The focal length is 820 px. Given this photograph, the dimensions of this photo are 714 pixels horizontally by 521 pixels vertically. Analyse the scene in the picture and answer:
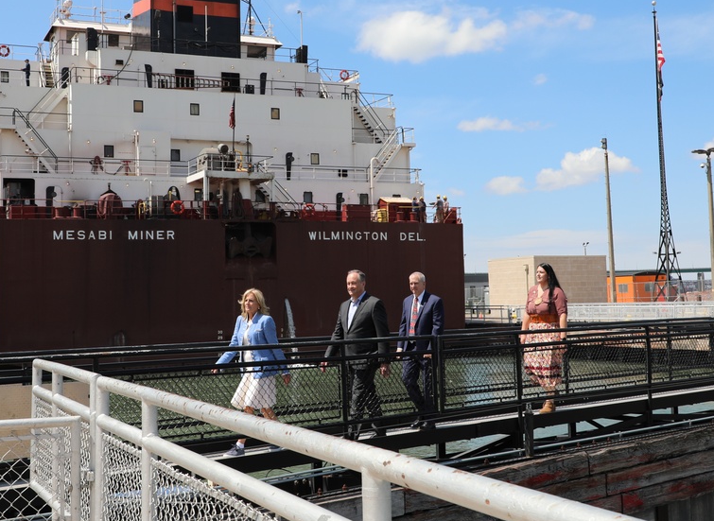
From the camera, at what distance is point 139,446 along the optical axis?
3665mm

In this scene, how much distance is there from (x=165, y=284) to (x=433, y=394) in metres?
13.7

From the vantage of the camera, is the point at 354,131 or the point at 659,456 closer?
the point at 659,456

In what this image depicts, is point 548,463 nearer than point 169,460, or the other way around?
point 169,460

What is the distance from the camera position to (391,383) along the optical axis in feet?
25.6

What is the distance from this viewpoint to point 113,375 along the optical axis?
265 inches

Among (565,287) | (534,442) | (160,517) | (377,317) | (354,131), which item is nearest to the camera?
(160,517)

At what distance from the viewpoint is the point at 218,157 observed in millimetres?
22792

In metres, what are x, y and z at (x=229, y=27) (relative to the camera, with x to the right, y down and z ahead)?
(-4.66, -8.49, 29.46)

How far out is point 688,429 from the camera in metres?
8.62

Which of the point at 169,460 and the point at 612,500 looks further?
the point at 612,500

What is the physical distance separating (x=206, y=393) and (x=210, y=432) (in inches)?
16.7

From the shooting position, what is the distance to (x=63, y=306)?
19018 millimetres

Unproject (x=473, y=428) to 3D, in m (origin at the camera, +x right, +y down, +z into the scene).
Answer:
(1.07, 1.55, 7.62)

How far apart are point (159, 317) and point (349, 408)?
534 inches

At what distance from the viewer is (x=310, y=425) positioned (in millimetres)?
6670

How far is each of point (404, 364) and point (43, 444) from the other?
3.18 metres

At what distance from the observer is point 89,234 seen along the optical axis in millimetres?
19413

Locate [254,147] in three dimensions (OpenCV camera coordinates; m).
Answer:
(-3.14, -3.46, 24.94)

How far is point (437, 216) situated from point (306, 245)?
4.38 metres

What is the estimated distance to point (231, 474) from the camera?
8.29 feet

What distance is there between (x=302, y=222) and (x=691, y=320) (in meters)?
12.6

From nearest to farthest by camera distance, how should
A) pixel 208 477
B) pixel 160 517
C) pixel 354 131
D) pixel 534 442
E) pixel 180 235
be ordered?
pixel 208 477
pixel 160 517
pixel 534 442
pixel 180 235
pixel 354 131
